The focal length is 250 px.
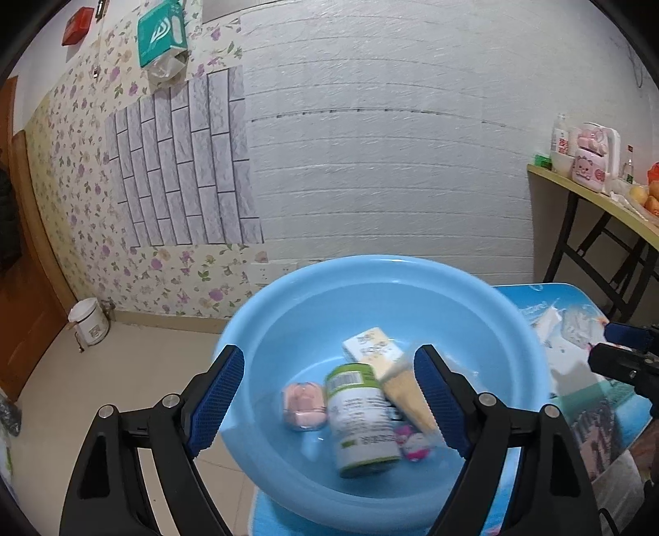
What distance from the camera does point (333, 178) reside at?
69.9 centimetres

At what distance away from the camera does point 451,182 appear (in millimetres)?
667

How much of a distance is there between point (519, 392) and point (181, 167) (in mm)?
957

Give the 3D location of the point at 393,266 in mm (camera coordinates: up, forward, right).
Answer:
(14, 273, 72)

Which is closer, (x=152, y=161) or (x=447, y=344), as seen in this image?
(x=447, y=344)

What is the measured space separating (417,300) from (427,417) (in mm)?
131

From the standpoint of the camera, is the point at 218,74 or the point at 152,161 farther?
the point at 152,161

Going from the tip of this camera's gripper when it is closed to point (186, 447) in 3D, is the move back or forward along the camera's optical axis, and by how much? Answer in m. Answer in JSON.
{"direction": "back", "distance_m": 0.076}

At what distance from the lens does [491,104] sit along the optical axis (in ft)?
1.655

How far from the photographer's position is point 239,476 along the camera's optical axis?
24.36 inches

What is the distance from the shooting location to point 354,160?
2.174 ft

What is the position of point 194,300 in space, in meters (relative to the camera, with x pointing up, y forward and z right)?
(-0.094, 1.009, -0.599)

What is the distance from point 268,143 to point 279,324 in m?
0.613

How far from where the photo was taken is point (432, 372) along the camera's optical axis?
90 millimetres

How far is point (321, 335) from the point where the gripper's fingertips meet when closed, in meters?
0.142

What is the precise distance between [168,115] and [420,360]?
3.074 ft

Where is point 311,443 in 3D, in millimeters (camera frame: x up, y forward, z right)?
(-139, 181, -15)

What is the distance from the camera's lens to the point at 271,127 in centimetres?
61.7

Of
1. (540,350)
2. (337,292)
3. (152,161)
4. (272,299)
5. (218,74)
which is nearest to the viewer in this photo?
(540,350)

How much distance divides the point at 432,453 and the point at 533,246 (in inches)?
37.66

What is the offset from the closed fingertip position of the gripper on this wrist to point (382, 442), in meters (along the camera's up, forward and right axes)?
(-0.079, 0.018, 0.038)

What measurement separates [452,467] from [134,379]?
4.303 ft

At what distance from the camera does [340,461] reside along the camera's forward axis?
14.5 centimetres

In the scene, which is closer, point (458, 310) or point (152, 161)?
point (458, 310)

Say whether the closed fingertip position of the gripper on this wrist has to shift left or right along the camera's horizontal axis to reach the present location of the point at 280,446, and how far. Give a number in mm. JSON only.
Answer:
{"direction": "left", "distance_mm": 36}

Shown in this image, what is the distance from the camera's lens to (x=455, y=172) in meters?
0.648

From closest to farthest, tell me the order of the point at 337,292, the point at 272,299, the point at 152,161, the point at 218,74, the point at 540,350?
the point at 540,350
the point at 272,299
the point at 337,292
the point at 218,74
the point at 152,161
